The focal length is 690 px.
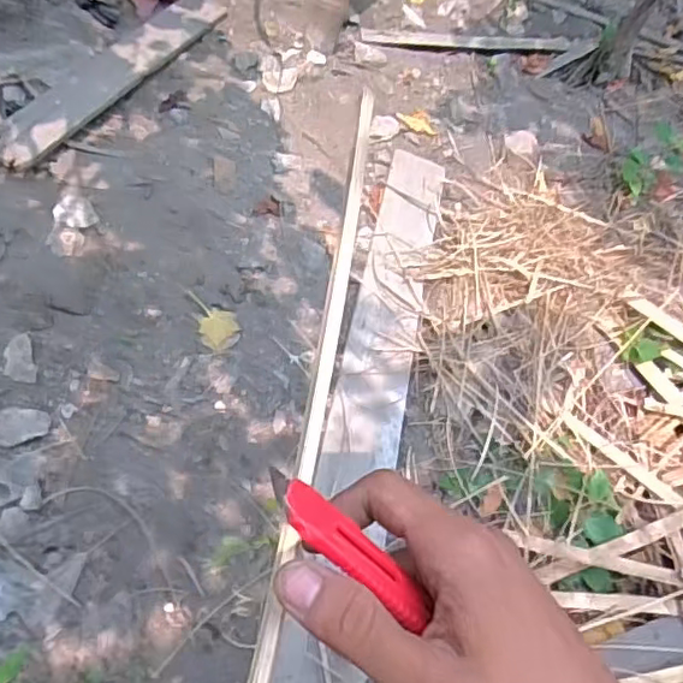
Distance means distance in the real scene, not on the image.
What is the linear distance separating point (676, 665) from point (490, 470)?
12.20 inches

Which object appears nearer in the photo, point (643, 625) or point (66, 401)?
point (643, 625)

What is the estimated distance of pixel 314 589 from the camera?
0.775 feet

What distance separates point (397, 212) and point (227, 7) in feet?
1.895

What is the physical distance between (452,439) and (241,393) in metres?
0.315

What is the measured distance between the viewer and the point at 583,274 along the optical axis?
113.2cm

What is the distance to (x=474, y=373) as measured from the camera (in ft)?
3.318

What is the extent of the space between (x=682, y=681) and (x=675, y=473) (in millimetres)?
298

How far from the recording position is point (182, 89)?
124.9 centimetres

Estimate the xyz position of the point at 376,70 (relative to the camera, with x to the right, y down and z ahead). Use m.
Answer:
(0.072, -0.554, 1.403)

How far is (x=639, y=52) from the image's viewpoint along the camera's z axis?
158.2 centimetres

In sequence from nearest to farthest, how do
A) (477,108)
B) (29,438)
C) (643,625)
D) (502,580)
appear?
1. (502,580)
2. (643,625)
3. (29,438)
4. (477,108)

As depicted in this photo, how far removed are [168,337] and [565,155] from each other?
2.797 feet

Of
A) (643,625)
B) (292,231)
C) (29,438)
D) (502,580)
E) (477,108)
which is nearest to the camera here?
(502,580)

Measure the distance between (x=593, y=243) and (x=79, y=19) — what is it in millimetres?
1012

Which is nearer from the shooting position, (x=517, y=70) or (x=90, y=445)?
(x=90, y=445)

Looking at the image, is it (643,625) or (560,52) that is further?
(560,52)

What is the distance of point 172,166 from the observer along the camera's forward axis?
1.160 meters

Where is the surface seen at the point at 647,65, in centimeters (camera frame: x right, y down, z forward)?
(69.7, -62.8, 156.5)

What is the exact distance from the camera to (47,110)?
1.136m

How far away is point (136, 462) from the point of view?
0.927m

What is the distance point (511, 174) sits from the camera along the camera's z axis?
1.299 metres

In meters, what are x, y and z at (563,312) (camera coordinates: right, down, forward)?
(0.350, -0.046, 1.085)
